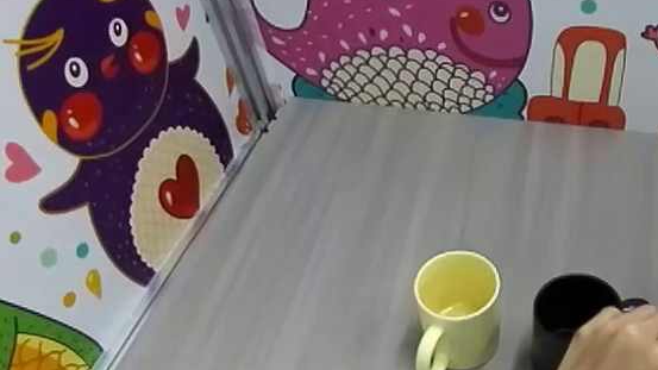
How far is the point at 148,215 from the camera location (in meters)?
0.84

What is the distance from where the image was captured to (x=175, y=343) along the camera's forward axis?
719 mm

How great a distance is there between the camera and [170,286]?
2.561 feet

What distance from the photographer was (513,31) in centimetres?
77.4

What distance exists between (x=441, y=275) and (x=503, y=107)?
370 mm

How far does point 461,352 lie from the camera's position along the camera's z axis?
0.59 m

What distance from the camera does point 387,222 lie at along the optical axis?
77.2 centimetres

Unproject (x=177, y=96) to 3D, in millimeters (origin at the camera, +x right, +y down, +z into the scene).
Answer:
(-181, -109, 873)

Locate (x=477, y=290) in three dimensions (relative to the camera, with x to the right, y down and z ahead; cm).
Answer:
(13.7, 9.9, 56.5)

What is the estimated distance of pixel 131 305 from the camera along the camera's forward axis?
2.712 ft

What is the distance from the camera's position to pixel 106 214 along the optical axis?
0.77 meters

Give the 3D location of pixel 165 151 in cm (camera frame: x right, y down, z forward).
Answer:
(-19.2, -3.8, 85.4)

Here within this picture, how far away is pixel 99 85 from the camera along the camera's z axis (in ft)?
2.48
